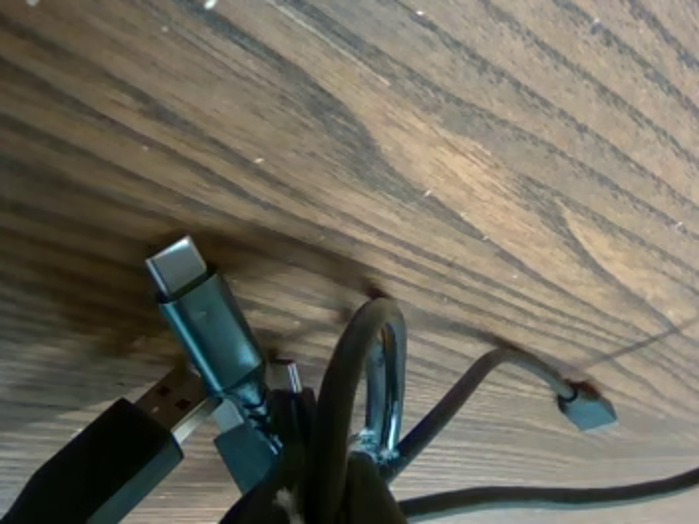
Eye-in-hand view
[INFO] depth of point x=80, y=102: 78 mm
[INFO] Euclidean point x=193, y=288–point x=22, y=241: 27 mm
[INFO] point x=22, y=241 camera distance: 90 mm
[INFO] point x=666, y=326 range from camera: 214 mm
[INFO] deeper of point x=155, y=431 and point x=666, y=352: point x=666, y=352
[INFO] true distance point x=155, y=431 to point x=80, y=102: 60 mm
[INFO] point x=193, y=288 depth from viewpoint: 105 mm
